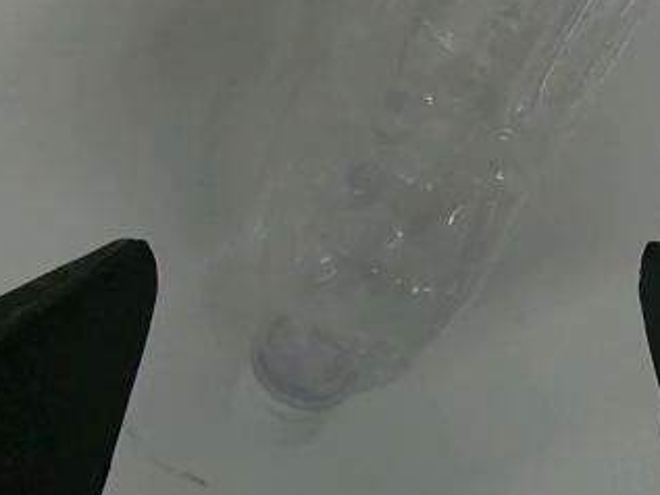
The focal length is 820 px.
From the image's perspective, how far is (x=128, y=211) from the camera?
26.9cm

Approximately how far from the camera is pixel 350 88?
0.747ft

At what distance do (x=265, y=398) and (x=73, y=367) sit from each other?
0.182 metres

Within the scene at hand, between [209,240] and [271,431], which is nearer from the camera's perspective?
[209,240]

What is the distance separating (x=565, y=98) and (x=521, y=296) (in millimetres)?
69

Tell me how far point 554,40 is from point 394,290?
9.7 cm

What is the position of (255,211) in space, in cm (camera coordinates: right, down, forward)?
(-2.3, -1.2, 25.8)

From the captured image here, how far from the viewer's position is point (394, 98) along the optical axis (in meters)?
0.226

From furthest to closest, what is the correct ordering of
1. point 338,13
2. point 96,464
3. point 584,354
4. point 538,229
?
point 584,354, point 538,229, point 338,13, point 96,464

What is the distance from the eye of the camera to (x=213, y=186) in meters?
0.256

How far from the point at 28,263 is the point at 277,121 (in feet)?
0.356

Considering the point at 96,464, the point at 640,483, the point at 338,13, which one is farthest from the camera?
the point at 640,483

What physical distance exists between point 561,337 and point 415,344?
0.158ft

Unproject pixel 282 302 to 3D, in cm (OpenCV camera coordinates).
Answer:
(-1.5, 1.8, 27.6)

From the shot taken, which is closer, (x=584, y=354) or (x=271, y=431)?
(x=584, y=354)

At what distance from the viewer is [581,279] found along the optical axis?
24.6 cm

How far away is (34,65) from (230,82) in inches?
2.34

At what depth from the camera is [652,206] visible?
22.7 cm

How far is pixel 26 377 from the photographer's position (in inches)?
4.37

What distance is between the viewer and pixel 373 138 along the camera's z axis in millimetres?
235

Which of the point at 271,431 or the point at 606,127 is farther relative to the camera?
the point at 271,431

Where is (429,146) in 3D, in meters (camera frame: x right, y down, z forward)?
(0.029, -0.029, 0.232)

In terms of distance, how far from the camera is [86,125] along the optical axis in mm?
254
